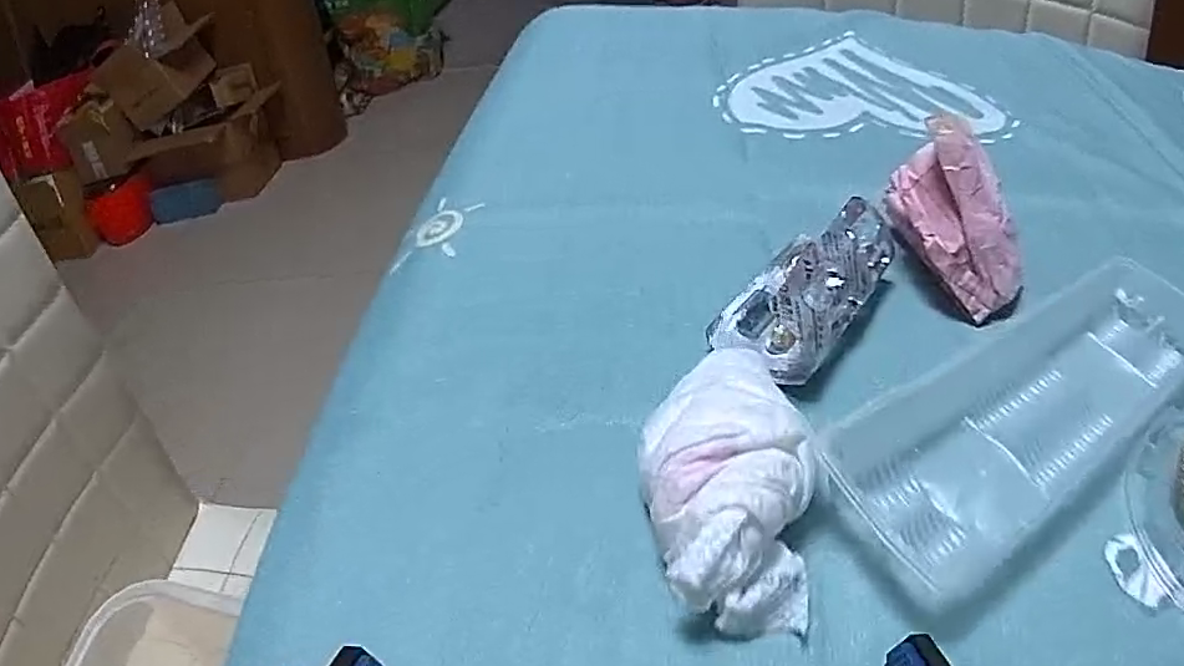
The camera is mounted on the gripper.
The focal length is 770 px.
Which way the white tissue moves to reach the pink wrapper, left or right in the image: right.
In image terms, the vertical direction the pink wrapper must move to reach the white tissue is down.
